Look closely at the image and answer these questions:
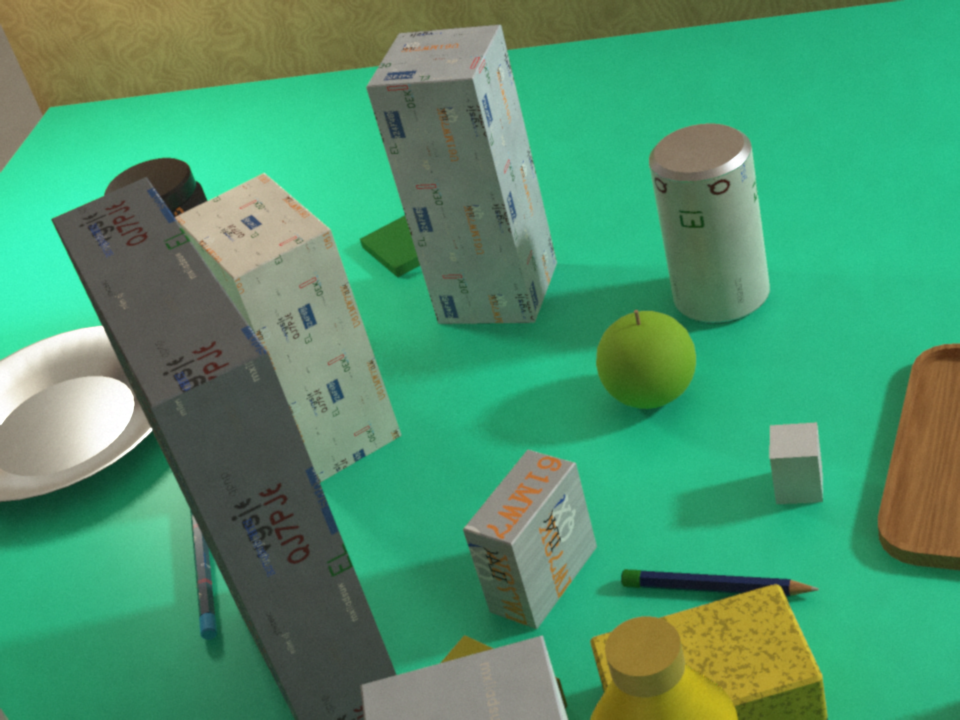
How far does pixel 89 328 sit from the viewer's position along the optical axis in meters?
1.143

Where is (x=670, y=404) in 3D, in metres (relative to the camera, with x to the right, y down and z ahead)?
(0.122, 0.029, 0.954)

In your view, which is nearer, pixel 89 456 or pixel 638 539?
pixel 638 539

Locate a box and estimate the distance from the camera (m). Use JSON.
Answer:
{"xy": [298, 316], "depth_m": 0.904}

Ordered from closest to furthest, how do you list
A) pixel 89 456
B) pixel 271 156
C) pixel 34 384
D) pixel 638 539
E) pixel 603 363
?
pixel 638 539 < pixel 603 363 < pixel 89 456 < pixel 34 384 < pixel 271 156

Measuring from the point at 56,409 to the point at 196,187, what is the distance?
0.196 meters

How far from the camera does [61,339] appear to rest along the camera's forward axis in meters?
1.142

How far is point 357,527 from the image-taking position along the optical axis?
3.052ft

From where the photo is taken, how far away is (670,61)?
130.7 cm

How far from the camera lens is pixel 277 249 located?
883 mm

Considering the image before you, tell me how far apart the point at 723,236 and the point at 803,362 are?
96mm

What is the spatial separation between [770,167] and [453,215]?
0.916 feet

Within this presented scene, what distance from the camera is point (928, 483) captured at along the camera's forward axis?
847mm

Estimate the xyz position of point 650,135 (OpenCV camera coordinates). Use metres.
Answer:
(0.140, -0.184, 1.218)

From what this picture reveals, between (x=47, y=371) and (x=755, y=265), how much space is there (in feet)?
1.760

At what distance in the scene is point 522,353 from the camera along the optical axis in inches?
40.56

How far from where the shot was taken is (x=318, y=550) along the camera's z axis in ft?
2.154

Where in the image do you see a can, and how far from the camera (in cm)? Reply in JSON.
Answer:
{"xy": [710, 222], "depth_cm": 95.1}

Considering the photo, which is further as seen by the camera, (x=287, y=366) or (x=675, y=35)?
(x=675, y=35)
